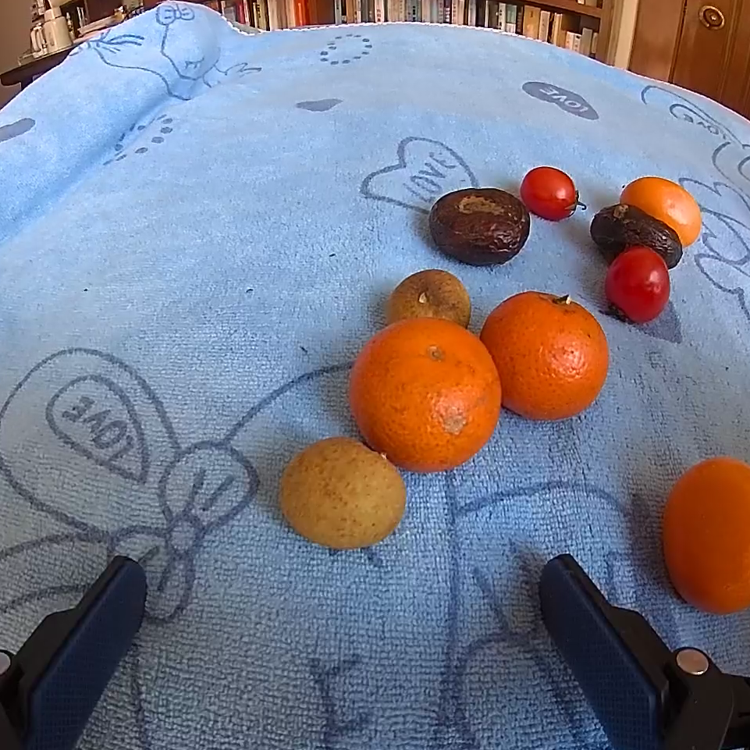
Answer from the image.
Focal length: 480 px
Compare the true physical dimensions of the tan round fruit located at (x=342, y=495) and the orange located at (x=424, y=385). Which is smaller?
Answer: tan round fruit
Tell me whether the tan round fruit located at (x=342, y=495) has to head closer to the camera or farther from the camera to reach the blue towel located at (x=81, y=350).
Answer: farther
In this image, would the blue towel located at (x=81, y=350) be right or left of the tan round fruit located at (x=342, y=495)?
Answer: left
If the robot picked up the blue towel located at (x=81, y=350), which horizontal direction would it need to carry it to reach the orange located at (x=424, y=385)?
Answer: right
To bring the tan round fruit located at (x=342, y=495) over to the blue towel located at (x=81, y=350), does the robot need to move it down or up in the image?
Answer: up
